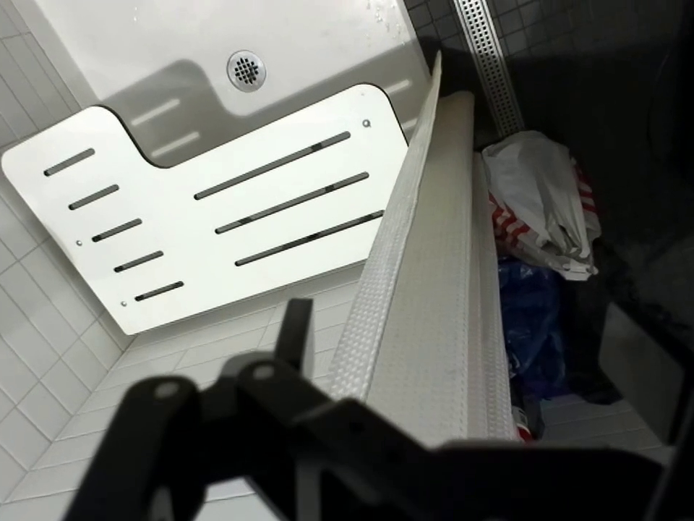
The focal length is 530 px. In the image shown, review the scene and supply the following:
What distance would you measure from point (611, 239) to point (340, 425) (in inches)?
69.80

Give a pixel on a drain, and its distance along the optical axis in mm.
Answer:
(246, 71), 1561 mm

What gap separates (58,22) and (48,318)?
0.87m

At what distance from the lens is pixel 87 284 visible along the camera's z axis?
1400 millimetres

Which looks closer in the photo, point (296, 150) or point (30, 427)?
point (296, 150)

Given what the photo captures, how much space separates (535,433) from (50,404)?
1420mm

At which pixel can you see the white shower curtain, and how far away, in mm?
(421, 304), 555 mm

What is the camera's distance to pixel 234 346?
3.987 feet

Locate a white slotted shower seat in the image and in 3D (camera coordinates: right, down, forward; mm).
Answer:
[194, 210], at (-347, -113, 1223)

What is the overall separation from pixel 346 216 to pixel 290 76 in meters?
0.61

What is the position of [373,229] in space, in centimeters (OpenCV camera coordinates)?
(5.8, -6.8, 116.0)

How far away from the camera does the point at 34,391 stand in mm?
1223

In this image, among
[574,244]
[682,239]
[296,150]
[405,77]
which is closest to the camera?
[296,150]

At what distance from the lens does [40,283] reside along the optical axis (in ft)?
4.30

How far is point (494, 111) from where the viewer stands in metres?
1.51

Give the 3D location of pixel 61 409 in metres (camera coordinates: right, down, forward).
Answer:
(-0.676, 0.354, 1.277)

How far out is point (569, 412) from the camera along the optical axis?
1.98 metres

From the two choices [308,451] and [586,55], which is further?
[586,55]

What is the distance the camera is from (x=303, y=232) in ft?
3.93

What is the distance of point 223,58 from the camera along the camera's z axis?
1552 millimetres
